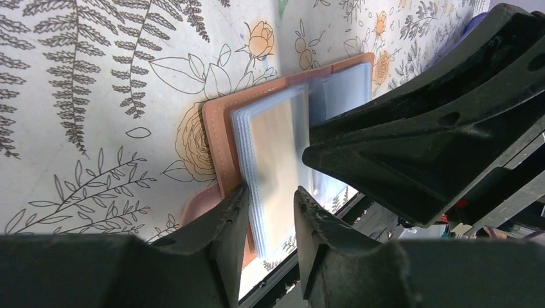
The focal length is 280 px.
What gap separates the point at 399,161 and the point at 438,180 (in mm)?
21

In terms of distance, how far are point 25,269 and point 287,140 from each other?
0.138 meters

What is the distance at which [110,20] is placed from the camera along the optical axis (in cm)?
9.3

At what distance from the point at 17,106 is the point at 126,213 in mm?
52

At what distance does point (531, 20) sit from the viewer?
12.2 centimetres

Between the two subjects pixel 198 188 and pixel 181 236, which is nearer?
pixel 181 236

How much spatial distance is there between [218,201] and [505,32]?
6.30 inches

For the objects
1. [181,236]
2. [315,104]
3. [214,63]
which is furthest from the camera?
[315,104]

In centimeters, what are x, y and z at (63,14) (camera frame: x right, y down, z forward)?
(-6.5, -4.4, 8.4)

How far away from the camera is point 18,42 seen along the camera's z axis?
0.258ft

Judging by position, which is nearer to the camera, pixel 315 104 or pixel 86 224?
pixel 86 224

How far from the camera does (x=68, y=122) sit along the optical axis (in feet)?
0.299

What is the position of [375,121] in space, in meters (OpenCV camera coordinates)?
(0.061, -0.021, 0.167)

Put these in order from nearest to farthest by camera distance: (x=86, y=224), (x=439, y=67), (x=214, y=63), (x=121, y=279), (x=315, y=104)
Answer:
(x=121, y=279)
(x=86, y=224)
(x=214, y=63)
(x=439, y=67)
(x=315, y=104)

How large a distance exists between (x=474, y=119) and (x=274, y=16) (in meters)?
0.106

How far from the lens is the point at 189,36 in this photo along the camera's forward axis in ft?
0.376

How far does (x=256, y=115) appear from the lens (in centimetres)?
13.9

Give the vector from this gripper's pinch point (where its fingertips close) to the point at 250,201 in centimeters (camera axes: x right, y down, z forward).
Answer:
(-1.1, 0.6, 0.4)

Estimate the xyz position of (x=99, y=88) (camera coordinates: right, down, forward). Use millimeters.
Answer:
(-61, -24, 95)

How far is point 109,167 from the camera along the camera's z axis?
0.341 feet

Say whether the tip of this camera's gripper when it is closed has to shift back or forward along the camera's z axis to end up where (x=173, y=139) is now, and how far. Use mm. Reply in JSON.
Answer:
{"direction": "back", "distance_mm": 29}

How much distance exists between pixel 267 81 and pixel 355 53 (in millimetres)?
96

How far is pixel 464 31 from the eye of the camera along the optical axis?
42.3 cm

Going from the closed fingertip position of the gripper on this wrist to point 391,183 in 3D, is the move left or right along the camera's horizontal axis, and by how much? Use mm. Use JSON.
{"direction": "right", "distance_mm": 68}

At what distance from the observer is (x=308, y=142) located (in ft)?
0.596

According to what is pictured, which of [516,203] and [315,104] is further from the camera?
[315,104]

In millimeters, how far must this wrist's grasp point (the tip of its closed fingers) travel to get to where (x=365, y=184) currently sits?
56
